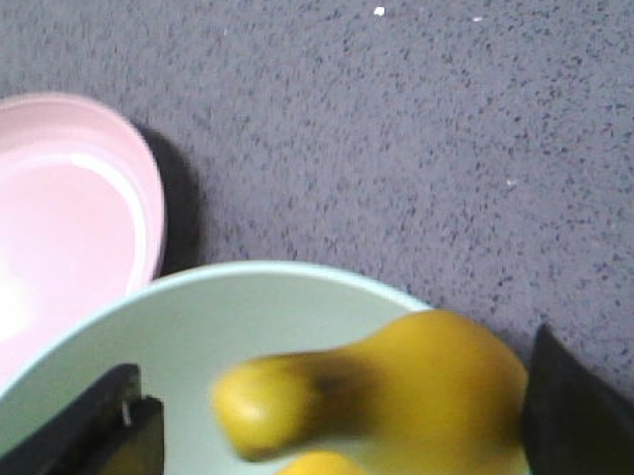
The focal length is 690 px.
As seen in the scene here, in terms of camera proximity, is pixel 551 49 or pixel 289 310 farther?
pixel 551 49

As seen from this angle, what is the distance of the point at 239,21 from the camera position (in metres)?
0.39

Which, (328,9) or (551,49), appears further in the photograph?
(328,9)

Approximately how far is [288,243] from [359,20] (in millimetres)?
131

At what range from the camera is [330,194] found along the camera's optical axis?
320 mm

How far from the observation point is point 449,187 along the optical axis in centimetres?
30.5

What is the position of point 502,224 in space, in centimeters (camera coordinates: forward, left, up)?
(29.1, -7.8, 0.5)

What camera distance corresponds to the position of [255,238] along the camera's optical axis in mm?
320

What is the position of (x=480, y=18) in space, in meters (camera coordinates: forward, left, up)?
(0.340, -0.081, 0.108)

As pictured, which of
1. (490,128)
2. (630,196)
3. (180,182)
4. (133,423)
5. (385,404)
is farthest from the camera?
(180,182)

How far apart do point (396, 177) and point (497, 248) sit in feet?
0.19

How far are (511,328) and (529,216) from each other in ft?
0.16

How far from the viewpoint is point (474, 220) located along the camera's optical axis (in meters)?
0.29

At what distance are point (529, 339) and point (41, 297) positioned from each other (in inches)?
8.98

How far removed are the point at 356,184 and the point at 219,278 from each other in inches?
5.09

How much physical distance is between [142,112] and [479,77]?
18.0 centimetres

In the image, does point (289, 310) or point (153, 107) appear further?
point (153, 107)

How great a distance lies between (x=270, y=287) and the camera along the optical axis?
20.7cm

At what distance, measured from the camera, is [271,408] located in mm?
105

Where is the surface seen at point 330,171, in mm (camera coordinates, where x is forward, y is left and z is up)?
(326, -6, 31)

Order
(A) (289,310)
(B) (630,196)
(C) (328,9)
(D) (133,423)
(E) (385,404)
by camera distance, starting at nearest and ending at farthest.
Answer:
(D) (133,423)
(E) (385,404)
(A) (289,310)
(B) (630,196)
(C) (328,9)

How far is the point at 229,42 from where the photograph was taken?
1.251 feet

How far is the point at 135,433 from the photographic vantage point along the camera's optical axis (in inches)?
4.08
